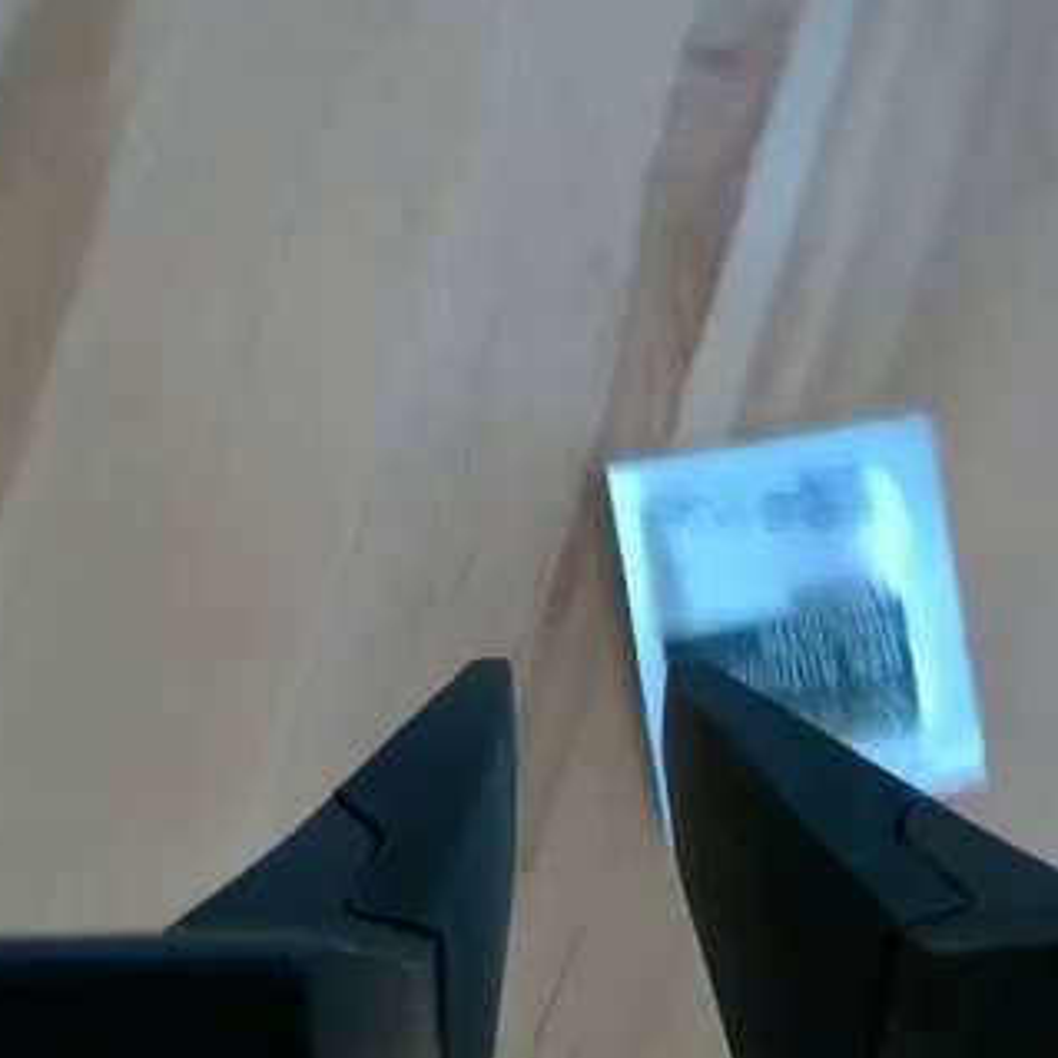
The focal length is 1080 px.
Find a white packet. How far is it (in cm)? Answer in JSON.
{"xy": [787, 535], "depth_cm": 16.1}
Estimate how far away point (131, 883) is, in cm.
16.0
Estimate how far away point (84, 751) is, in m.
0.160
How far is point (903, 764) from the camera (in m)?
0.161
